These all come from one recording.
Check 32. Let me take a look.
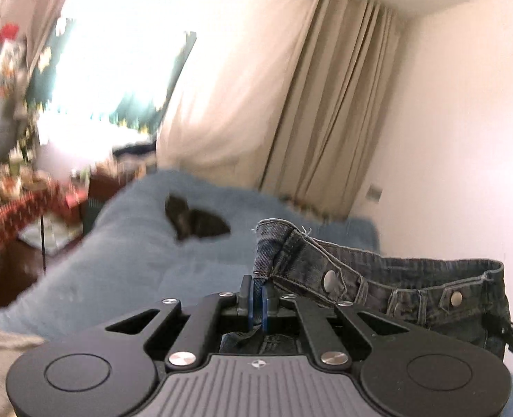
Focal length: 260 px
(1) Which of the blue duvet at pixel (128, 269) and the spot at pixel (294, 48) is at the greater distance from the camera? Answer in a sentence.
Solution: The spot at pixel (294, 48), it's more distant.
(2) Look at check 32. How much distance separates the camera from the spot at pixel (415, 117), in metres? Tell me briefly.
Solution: 1.48 meters, roughly.
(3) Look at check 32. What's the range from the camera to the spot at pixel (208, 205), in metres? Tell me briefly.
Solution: Maybe 1.51 meters.
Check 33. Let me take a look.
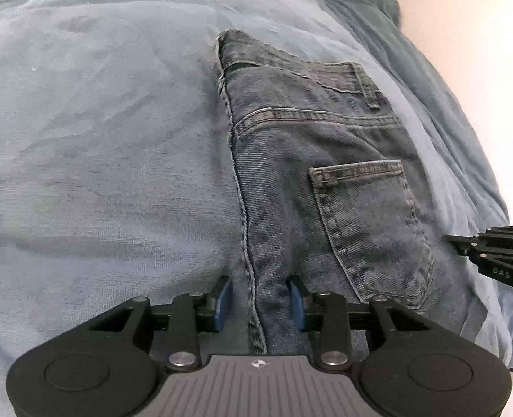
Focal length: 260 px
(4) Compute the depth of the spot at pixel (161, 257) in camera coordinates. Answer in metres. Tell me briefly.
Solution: 0.12 meters or so.
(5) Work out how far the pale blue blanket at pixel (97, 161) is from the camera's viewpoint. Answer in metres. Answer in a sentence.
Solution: The pale blue blanket at pixel (97, 161) sits about 0.13 meters away.
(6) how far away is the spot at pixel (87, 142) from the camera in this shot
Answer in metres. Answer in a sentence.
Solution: The depth is 0.13 meters.
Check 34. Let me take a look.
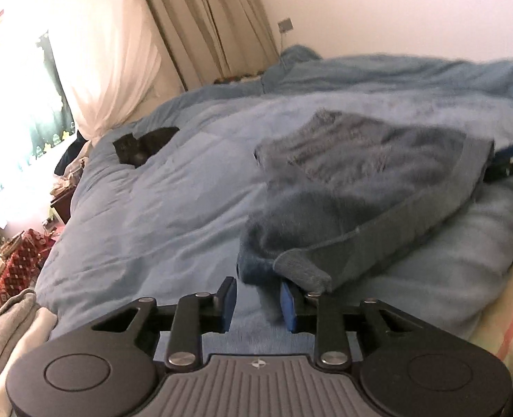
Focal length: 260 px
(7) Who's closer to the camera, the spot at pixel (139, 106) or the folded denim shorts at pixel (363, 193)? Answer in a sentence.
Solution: The folded denim shorts at pixel (363, 193) are the nearer one.
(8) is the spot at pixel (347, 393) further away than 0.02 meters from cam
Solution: Yes.
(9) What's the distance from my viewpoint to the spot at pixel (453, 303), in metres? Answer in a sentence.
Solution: That's 0.14 meters.
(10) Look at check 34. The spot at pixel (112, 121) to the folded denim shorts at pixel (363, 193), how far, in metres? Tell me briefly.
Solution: Straight line: 2.05 meters.
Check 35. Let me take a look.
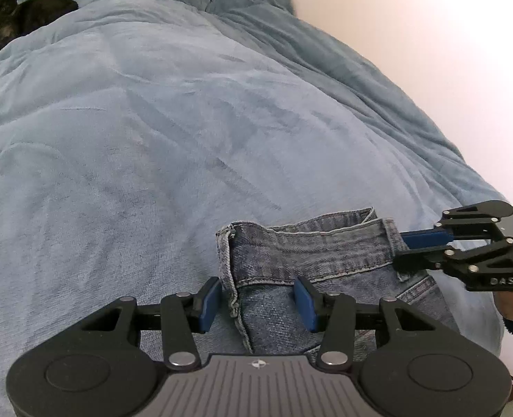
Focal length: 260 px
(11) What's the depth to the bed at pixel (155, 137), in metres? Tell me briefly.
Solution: 0.21 meters or so.
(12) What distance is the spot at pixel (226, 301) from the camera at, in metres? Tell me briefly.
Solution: About 0.15 meters from the camera.
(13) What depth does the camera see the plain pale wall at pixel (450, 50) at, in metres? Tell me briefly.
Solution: 0.60 meters.
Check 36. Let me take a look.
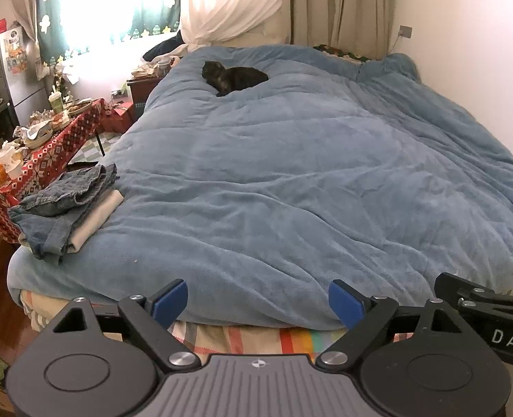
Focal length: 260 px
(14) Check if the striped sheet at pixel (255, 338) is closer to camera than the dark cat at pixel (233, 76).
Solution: Yes.
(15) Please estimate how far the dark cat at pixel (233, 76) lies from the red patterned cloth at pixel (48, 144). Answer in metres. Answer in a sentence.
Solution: It's about 1.08 meters.
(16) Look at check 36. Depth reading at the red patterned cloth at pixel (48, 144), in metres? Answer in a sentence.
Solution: The camera is 0.97 meters from the red patterned cloth at pixel (48, 144).
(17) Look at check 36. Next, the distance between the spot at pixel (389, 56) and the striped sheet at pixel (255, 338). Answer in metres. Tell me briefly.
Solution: Roughly 1.87 meters.
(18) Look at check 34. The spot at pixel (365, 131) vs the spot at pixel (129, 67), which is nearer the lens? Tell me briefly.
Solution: Closer: the spot at pixel (365, 131)
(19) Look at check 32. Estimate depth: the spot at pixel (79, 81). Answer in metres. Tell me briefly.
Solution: 1.65 meters, roughly.
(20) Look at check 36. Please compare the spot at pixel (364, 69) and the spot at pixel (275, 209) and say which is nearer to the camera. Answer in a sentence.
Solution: The spot at pixel (275, 209) is closer to the camera.
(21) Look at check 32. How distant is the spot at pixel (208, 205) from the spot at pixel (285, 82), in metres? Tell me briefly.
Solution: Best guess: 1.05 meters.
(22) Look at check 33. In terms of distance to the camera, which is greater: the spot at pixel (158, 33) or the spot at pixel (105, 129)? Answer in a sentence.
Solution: The spot at pixel (158, 33) lies farther out.
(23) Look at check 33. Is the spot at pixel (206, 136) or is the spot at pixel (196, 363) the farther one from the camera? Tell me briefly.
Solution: the spot at pixel (206, 136)
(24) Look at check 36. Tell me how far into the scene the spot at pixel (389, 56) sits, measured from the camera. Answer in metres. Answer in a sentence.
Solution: The depth is 1.38 meters.
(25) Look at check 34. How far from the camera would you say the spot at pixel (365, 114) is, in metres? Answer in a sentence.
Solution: It's 0.44 meters away.
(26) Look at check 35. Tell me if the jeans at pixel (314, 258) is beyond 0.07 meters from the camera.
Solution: Yes.
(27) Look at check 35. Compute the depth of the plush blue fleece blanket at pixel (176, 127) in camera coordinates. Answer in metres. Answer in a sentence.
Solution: I'd say 0.22 meters.
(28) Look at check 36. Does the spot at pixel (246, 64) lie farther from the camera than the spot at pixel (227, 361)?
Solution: Yes.
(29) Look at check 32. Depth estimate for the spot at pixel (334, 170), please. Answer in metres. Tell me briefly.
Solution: Close to 1.95 meters.
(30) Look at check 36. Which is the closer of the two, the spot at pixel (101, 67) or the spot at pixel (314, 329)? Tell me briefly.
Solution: The spot at pixel (314, 329), I think.
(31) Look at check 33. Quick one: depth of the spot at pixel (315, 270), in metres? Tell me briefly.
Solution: Around 0.15 meters.
